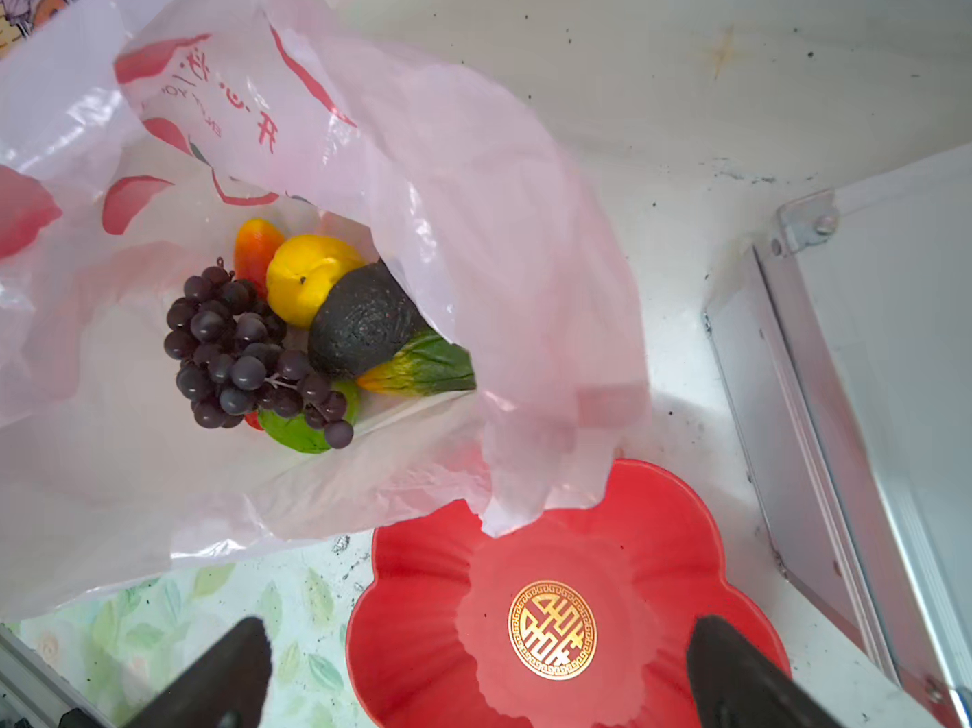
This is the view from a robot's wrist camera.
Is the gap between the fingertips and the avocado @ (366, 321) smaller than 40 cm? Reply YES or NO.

YES

